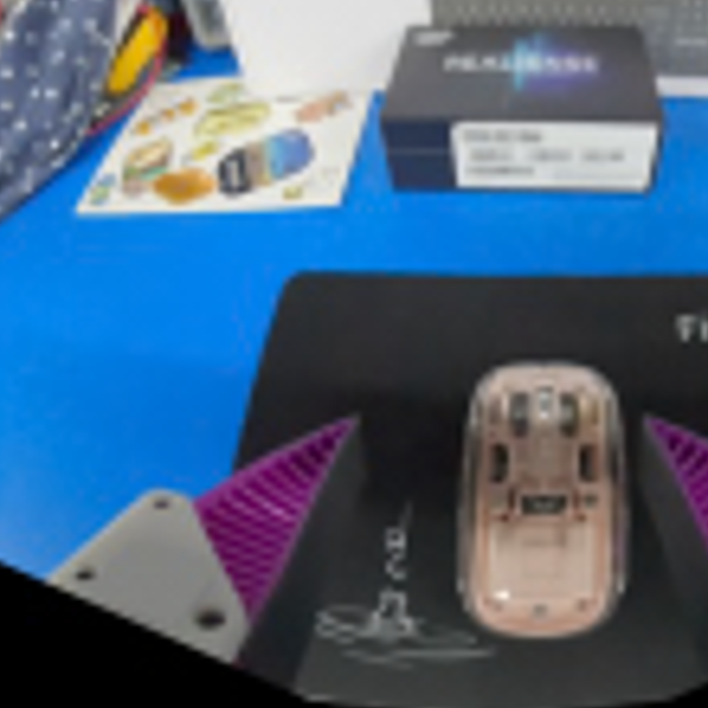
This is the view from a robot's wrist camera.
far object the spot at (131, 241) vs the spot at (196, 434) = the spot at (131, 241)
far object the spot at (209, 196) vs the spot at (550, 646) = the spot at (209, 196)
Distance (the spot at (550, 646), the spot at (518, 86)) = 26.3 centimetres
the spot at (376, 421) distance from the spot at (672, 9) = 28.3 centimetres
the spot at (672, 9) z distance from camera = 24.3 centimetres
